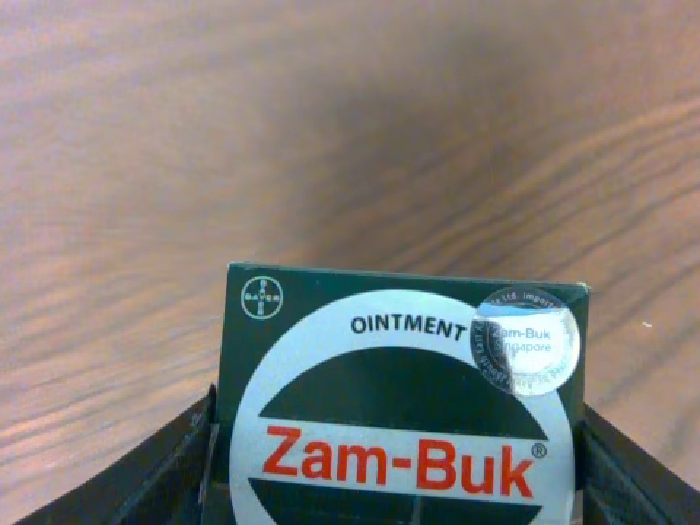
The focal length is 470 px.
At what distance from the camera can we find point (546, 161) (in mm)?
159

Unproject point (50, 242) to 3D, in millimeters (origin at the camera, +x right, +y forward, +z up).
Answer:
(-109, 182, 7)

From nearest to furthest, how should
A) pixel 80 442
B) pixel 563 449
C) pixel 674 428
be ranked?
pixel 563 449, pixel 674 428, pixel 80 442

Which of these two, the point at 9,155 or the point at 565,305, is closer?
the point at 565,305

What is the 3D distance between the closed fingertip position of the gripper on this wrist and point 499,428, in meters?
0.027

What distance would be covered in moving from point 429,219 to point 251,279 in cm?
9.2

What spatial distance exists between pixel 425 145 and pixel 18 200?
0.499 ft

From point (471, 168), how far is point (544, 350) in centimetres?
10.0

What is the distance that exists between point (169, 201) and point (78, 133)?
4.6 centimetres

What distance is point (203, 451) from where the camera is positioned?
81 mm

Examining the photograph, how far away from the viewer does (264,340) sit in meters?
0.082

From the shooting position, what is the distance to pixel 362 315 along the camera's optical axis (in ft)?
0.261

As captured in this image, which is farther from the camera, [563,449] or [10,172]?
[10,172]

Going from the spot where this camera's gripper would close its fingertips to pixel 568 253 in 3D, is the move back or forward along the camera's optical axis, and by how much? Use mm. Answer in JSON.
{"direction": "forward", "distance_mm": 59}

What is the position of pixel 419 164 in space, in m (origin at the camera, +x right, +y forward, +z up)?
(0.025, 0.165, 0.035)

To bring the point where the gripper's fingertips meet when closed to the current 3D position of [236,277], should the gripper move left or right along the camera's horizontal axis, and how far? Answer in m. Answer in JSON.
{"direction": "left", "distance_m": 0.028}

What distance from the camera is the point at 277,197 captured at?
0.171 metres

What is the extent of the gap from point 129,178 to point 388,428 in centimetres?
14.7

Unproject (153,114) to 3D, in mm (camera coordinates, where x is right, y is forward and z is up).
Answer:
(-72, 182, 55)

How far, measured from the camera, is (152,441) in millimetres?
75

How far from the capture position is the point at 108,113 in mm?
185

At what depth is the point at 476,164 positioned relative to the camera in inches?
6.38

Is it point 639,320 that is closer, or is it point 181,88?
point 639,320

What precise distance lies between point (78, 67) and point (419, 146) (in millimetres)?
135

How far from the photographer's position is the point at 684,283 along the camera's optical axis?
147 mm

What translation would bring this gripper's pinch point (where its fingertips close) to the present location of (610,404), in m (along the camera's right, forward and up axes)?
(0.076, 0.052, -0.012)

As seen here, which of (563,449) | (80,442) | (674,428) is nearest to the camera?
(563,449)
